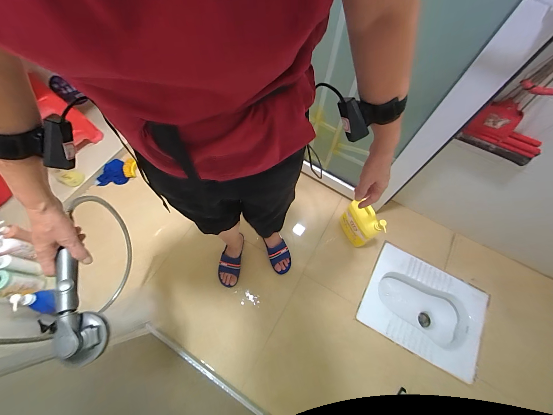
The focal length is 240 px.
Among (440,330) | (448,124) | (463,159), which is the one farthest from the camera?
(440,330)

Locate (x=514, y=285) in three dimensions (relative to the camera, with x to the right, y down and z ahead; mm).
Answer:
(995, 328, 1024)

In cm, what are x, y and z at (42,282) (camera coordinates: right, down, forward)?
(-99.7, 31.9, 104.1)

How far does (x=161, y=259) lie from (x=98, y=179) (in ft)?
1.824

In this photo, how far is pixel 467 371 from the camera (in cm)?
95.7

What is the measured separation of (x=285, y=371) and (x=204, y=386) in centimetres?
30.4

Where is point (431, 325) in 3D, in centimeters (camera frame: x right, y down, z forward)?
(74.5, 56.5, 117.4)

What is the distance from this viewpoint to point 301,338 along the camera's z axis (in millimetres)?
1012

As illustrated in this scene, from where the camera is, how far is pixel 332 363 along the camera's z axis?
3.124 feet

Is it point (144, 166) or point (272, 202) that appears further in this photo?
point (272, 202)

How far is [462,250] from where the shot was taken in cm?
122.4

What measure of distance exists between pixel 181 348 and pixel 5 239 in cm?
80.6

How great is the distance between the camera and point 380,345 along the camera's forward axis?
39.19 inches

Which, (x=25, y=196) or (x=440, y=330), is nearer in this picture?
(x=25, y=196)

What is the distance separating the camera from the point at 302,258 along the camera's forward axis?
115.8 centimetres

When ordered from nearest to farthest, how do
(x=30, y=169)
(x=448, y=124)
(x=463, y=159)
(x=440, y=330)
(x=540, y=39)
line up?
(x=30, y=169)
(x=540, y=39)
(x=448, y=124)
(x=463, y=159)
(x=440, y=330)

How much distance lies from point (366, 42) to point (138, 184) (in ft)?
4.343

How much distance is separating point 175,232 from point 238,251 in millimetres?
351

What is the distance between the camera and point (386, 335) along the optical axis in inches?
40.24

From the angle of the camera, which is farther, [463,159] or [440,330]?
[440,330]

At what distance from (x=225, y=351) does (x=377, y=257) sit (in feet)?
2.608

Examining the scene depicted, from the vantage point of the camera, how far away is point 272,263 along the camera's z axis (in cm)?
113.6

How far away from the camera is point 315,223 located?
121.2cm
